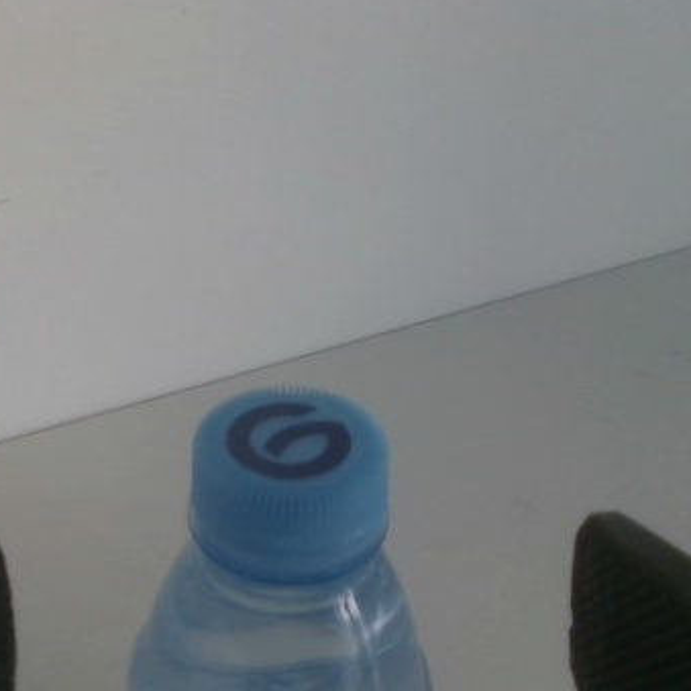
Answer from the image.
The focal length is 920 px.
1. How far from the tips of my gripper is the blue cap, in millimetres?
The blue cap sits 292 mm from the gripper's fingertips.
2. How much more must the gripper move forward for its fingers to be level with the bottle, in millimetres?
Along the tool axis, the bottle sits beyond the tool tip by 195 mm.
3. Does the ray from the fingers go within 50 mm of the bottle? Return a boolean.
false
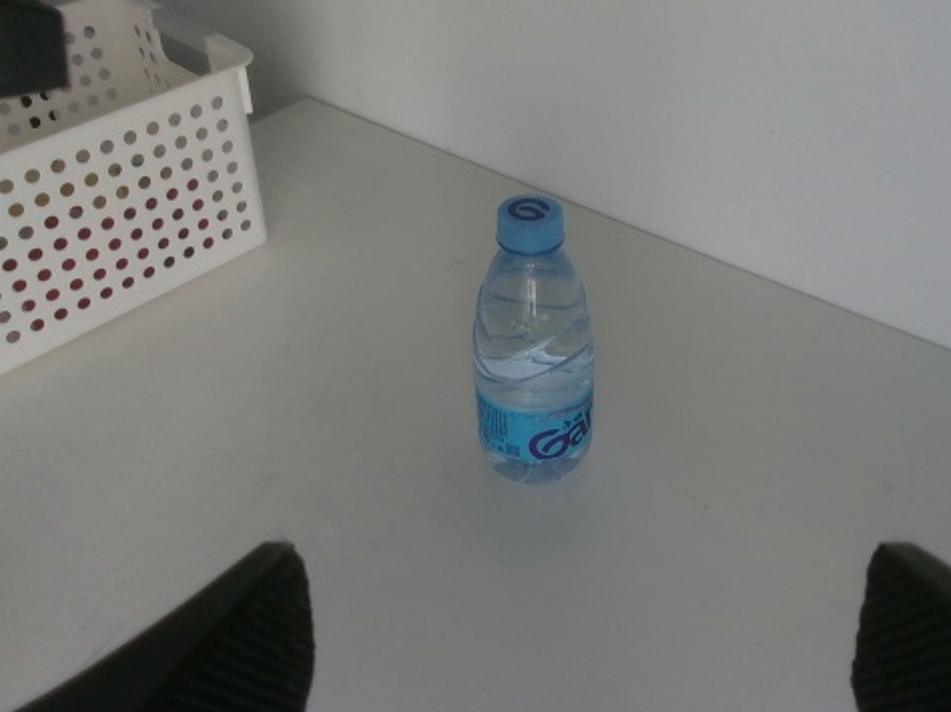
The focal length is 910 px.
4. How far from the tips of my gripper is the bottle, in millimetres?
The bottle sits 324 mm from the gripper's fingertips.
5. How much more must the gripper move forward for its fingers to be level with the blue cap, in millimetres?
Along the tool axis, the blue cap sits beyond the tool tip by 325 mm.
6. Does the ray from the fingers go within 33 mm of the blue cap? Return a boolean.
true
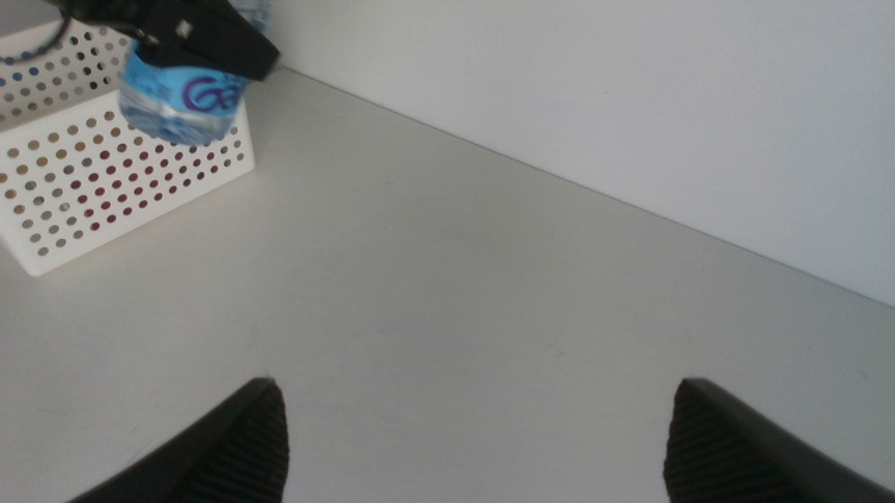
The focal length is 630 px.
7. How far from the tips of my gripper is the bottle, in millimetres?
The bottle sits 295 mm from the gripper's fingertips.
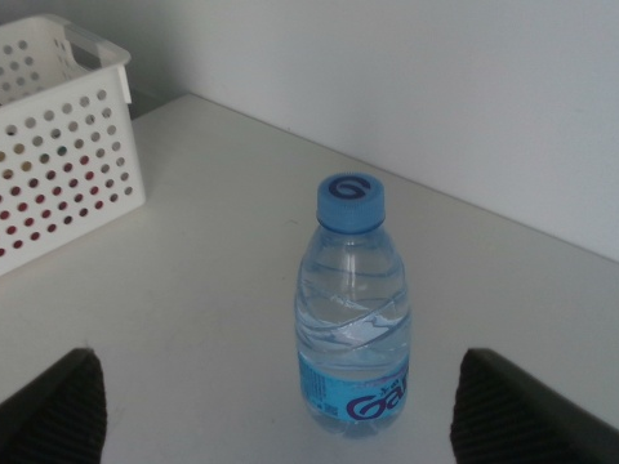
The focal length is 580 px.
8. How far from the tips of my gripper is the blue cap, in millimetres?
The blue cap sits 174 mm from the gripper's fingertips.
